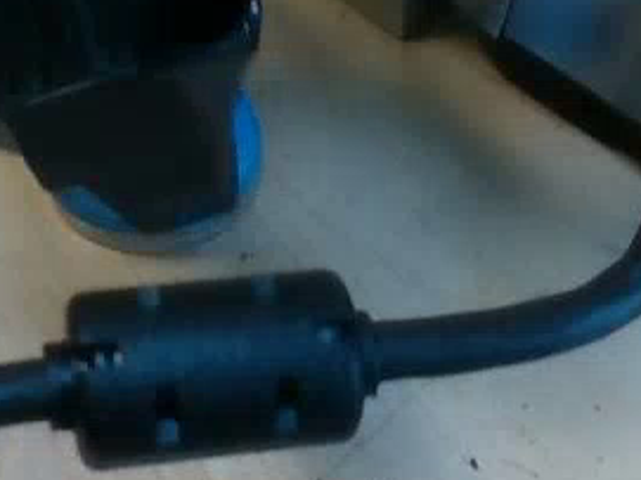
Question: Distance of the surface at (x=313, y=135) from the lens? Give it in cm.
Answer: 35cm

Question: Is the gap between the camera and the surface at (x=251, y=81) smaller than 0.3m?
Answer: Nope

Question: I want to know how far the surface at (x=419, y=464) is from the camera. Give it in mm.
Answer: 288mm

